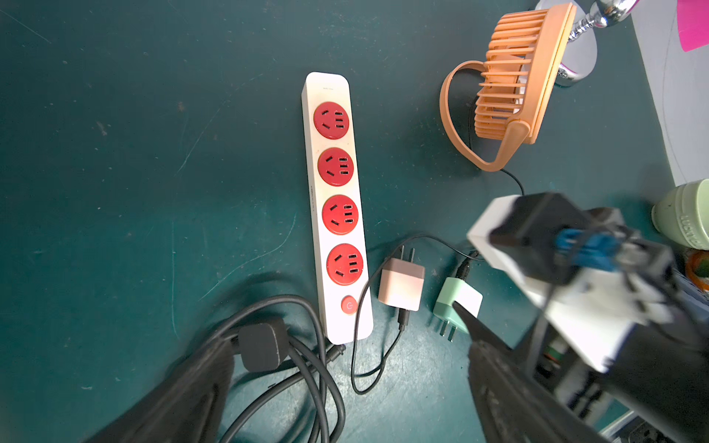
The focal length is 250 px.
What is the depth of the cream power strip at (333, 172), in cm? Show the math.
True span ≈ 24.3 cm
Opposite edges: (325, 73), (348, 342)
Span in pixels = sqrt((348 - 325)^2 + (342 - 73)^2) = 270 px
Depth = focal length * true span / span in pixels = 250 * 24.3 / 270 = 22.5 cm
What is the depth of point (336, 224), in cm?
23.2
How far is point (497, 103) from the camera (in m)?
0.26
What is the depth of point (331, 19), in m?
0.29
